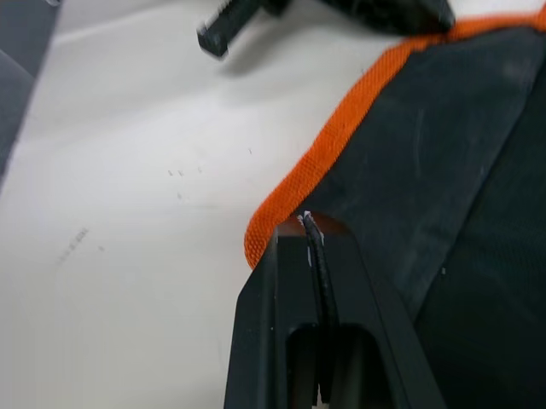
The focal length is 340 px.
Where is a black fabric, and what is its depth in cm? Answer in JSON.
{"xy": [404, 182], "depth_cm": 11.1}
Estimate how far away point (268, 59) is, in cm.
16.9
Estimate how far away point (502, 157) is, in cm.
10.8
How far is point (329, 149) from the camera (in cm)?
12.3
